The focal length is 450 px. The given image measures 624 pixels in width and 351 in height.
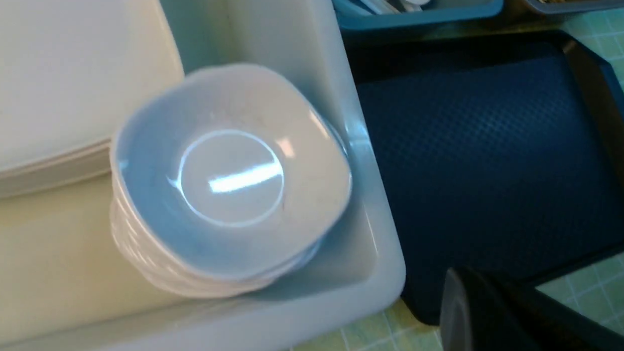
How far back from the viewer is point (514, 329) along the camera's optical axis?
86 millimetres

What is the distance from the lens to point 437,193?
471 millimetres

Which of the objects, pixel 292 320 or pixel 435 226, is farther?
pixel 435 226

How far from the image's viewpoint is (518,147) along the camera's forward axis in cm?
53.0

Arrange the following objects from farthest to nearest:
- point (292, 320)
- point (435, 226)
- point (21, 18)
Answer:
point (435, 226) > point (21, 18) > point (292, 320)

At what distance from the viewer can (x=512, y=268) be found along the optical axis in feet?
1.554

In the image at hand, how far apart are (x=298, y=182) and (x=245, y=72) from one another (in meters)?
0.076

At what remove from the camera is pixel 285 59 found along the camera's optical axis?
1.143 feet

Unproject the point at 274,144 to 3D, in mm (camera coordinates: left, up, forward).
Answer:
(24, 19, 287)

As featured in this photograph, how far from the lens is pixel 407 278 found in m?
0.425

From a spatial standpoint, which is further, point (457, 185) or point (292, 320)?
point (457, 185)

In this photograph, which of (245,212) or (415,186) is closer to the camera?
(245,212)

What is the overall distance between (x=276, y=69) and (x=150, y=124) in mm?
140

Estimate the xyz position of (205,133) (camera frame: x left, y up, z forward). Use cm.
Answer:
(6.5, 2.5, 27.7)

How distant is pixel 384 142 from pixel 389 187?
0.157 ft

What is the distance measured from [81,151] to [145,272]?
10.2cm

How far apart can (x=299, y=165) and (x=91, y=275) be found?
19.3cm

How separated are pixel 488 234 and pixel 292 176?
288 mm

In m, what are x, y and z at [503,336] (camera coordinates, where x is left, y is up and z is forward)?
(-0.035, -0.029, 0.083)

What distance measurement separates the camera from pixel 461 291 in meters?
0.100

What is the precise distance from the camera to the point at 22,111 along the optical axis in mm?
302

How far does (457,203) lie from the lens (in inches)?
18.74

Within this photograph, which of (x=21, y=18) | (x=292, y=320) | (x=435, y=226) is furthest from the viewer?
(x=435, y=226)
